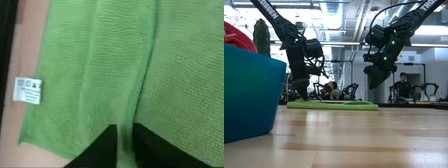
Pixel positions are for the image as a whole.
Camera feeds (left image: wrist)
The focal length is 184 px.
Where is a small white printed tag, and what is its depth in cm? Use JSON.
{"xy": [28, 90], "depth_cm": 15.3}
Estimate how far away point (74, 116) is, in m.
0.14
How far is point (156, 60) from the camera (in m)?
0.12
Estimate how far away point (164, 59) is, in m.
0.12
